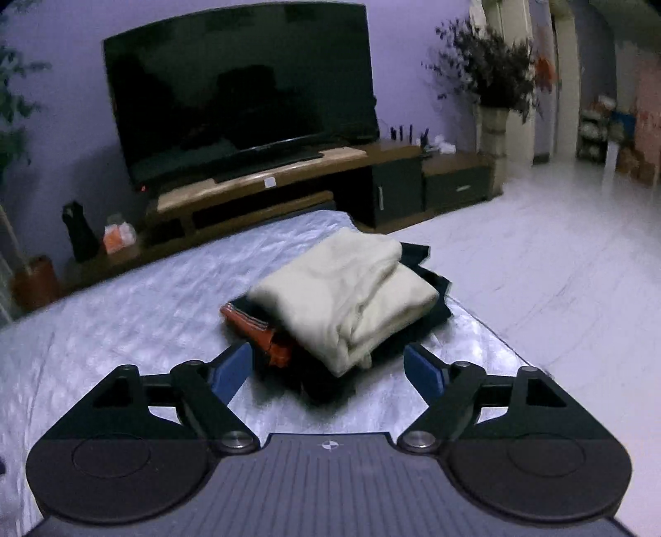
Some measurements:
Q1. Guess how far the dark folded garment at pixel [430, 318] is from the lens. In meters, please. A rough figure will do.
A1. 0.32 meters

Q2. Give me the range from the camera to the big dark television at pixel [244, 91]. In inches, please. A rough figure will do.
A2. 39 inches

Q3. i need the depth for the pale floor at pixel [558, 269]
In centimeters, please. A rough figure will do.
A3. 109 centimeters

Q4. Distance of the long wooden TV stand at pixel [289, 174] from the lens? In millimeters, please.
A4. 1079 millimeters

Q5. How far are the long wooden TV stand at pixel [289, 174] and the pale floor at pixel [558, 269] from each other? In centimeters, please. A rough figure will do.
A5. 119 centimeters

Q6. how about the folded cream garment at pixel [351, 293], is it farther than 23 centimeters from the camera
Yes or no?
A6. yes

